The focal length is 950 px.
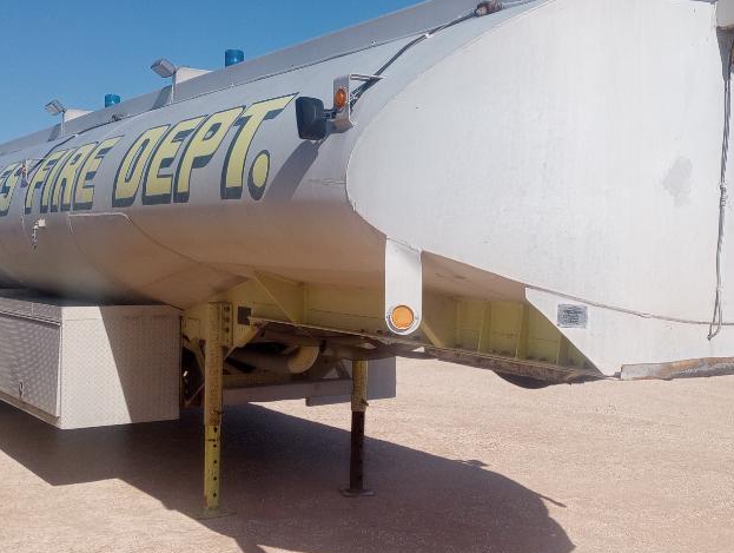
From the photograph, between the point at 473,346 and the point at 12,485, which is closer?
the point at 473,346

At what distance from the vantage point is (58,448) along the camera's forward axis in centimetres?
919

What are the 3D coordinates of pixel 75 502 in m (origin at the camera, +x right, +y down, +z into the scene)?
(-2.14, 1.67, 7.21)

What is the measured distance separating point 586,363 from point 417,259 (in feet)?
2.99

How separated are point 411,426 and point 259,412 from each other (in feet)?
6.48

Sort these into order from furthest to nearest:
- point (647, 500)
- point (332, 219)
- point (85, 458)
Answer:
point (85, 458)
point (647, 500)
point (332, 219)

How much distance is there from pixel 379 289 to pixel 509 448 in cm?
432

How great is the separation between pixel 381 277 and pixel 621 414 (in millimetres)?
6795

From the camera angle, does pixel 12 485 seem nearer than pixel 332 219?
No

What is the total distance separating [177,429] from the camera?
10038mm

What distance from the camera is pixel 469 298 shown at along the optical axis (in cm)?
501

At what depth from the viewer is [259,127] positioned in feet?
18.1

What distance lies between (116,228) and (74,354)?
93 cm

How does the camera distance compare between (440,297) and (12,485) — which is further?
(12,485)

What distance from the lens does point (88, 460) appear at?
28.5 ft

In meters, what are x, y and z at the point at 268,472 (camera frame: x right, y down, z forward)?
(-0.83, 1.66, 8.19)

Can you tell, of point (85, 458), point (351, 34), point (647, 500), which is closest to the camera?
point (351, 34)

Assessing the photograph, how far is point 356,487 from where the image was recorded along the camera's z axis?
7427 millimetres

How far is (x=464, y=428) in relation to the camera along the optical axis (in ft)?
32.9

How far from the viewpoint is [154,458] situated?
8.77 meters

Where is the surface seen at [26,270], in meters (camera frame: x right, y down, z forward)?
(-3.21, -0.06, 9.26)

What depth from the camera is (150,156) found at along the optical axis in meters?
6.69

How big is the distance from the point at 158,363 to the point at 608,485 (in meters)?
3.65
